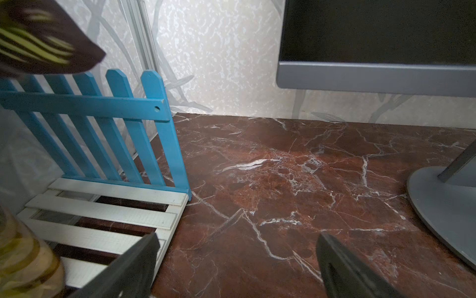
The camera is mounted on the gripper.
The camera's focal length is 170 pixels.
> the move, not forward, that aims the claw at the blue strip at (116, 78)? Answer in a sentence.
It needs 4.7 inches left and 2.8 inches up.
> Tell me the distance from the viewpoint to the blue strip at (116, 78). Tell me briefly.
6.5 inches from the camera.
